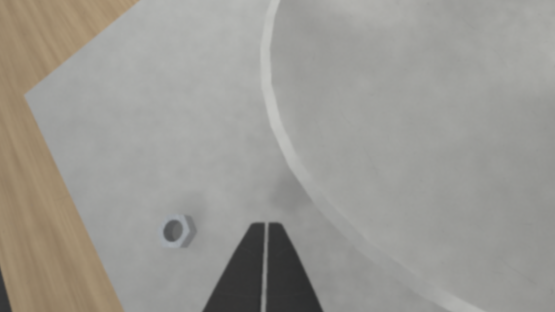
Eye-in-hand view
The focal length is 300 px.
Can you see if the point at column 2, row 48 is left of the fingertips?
yes
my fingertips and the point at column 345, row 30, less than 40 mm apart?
no
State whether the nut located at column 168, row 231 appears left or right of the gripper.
left
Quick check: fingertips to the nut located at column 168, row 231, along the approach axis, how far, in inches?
0.4 in
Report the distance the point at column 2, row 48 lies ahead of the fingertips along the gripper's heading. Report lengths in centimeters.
10.8 cm
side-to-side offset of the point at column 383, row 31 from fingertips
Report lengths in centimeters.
5.0 cm to the right
